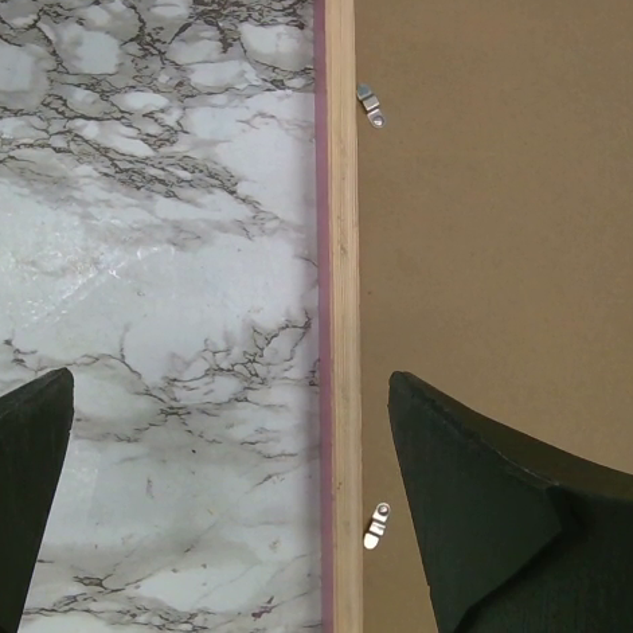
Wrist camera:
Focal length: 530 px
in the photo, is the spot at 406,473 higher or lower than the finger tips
lower

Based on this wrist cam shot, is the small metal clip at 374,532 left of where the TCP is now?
no

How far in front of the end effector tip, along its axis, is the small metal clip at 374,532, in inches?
0.3

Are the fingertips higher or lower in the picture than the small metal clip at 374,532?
higher

